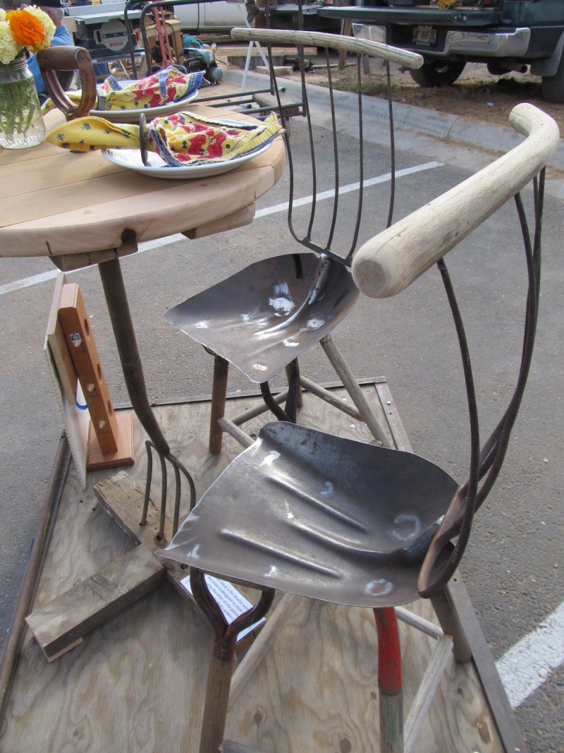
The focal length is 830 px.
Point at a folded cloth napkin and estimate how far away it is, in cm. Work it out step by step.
Position in the image: (169, 137)
Endpoints: (45, 137), (280, 133)
Span in the image = sqrt((280 - 45)^2 + (137 - 133)^2) = 235 px
True span ≈ 40.4 cm
Depth = focal length * true span / span in the image = 830 * 40.4 / 235 = 142.7 cm
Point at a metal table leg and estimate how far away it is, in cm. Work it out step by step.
Position in the image: (141, 392)
Endpoints: (104, 262), (175, 531)
Span in the image = sqrt((175 - 104)^2 + (531 - 262)^2) = 278 px
True span ≈ 55.2 cm
Depth = focal length * true span / span in the image = 830 * 55.2 / 278 = 164.8 cm
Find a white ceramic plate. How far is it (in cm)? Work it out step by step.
Position in the image: (173, 171)
Endpoints: (104, 157), (266, 150)
Span in the image = sqrt((266 - 104)^2 + (157 - 150)^2) = 162 px
True span ≈ 26.9 cm
Depth = focal length * true span / span in the image = 830 * 26.9 / 162 = 137.8 cm
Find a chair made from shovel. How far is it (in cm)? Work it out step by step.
Position in the image: (297, 276)
Endpoints: (220, 450), (352, 41)
Span in the image = sqrt((352 - 220)^2 + (450 - 41)^2) = 430 px
True span ≈ 91.4 cm
Depth = focal length * true span / span in the image = 830 * 91.4 / 430 = 176.4 cm
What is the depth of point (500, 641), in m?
1.652
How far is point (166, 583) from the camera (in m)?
1.705
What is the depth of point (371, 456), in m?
1.299
